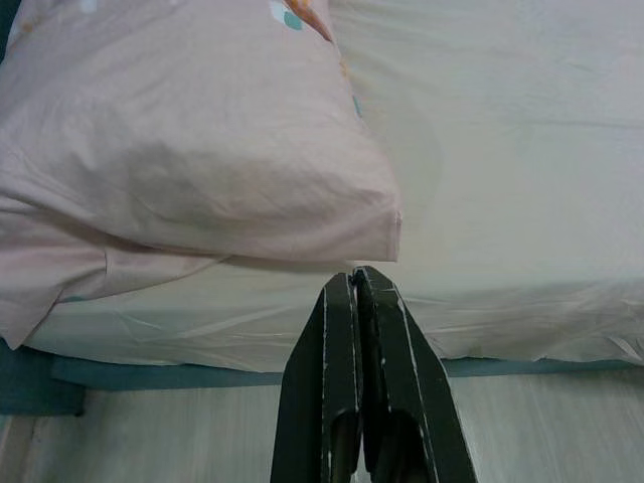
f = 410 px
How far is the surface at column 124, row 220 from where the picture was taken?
Approximately 13.1 in.
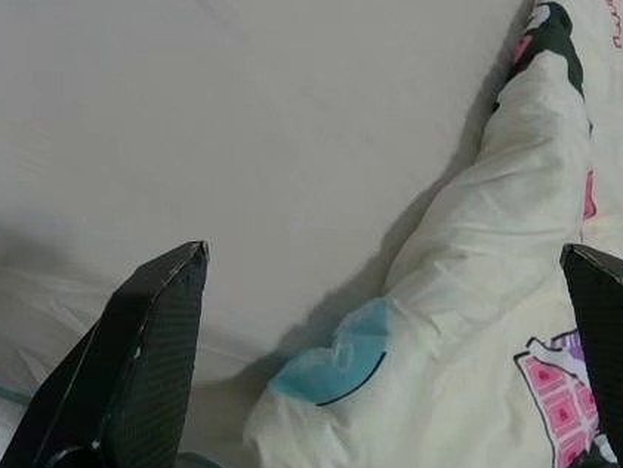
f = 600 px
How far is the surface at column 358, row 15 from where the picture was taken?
Approximately 18.6 in.
